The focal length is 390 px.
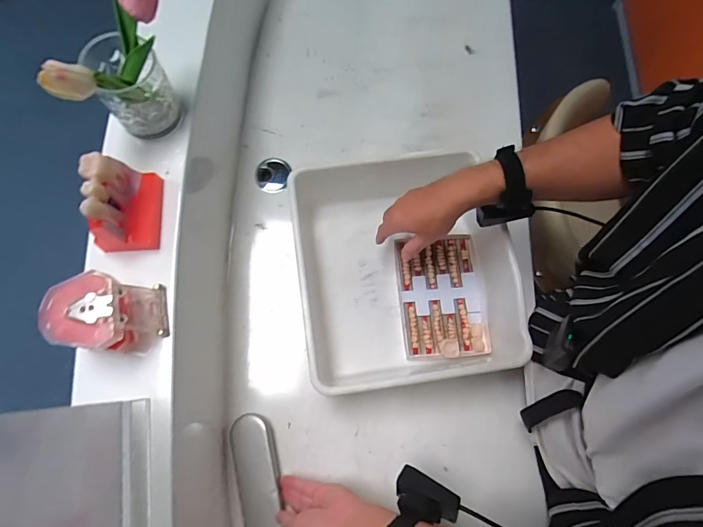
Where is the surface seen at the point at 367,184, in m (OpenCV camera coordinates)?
(0.026, -0.131, 0.644)

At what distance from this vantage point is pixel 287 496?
0.54 m

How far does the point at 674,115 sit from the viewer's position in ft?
1.13

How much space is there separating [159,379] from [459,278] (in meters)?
0.46

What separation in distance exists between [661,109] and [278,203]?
0.53 metres

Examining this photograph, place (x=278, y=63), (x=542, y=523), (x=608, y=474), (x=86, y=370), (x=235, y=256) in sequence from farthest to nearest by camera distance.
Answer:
(x=278, y=63)
(x=235, y=256)
(x=542, y=523)
(x=86, y=370)
(x=608, y=474)

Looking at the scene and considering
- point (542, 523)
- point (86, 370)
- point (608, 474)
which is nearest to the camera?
point (608, 474)

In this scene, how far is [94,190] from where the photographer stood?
38.3cm

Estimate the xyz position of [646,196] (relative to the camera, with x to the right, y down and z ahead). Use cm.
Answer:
(24.9, -5.7, 32.8)

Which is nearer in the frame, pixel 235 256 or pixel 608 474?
pixel 608 474

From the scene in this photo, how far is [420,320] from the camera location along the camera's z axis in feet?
2.04

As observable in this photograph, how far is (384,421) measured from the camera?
597 millimetres

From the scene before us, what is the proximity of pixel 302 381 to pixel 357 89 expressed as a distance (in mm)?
552

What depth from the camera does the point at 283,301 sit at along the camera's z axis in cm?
64.8

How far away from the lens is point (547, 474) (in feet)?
1.78

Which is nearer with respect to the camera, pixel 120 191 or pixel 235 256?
pixel 120 191

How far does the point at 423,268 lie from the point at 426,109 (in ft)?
1.06

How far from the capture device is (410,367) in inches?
23.80

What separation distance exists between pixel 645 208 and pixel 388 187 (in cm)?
38.5

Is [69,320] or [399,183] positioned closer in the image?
[69,320]

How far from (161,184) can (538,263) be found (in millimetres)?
652

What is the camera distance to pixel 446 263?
65.2 centimetres

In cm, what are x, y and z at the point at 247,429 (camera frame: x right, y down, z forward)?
(-15.3, 24.4, 57.2)
